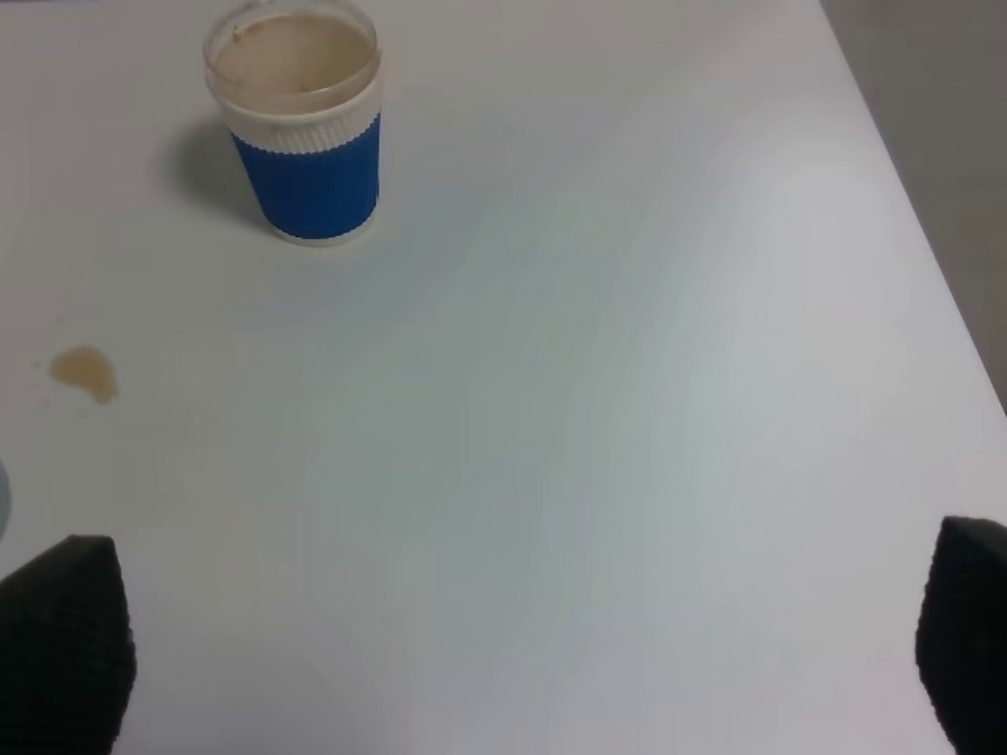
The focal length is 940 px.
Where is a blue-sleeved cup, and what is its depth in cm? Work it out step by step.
Pixel: (301, 128)
Edge pixels: (224, 120), (379, 120)
Span in the image = 379 − 224 = 155 px
Physical span ≈ 6.7 cm
Distance from the camera = focal length × physical span / span in the image = 940 × 6.7 / 155 = 40.6 cm
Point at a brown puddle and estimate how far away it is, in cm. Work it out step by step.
Pixel: (84, 373)
Edge pixels: (79, 387), (98, 351)
Span in the image = √((98 − 79)² + (387 − 351)²) = 41 px
Physical span ≈ 1.8 cm
Distance from the camera = focal length × physical span / span in the image = 940 × 1.8 / 41 = 41.3 cm
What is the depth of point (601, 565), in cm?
36.0
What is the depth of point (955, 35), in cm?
73.7
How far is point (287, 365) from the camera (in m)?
0.41
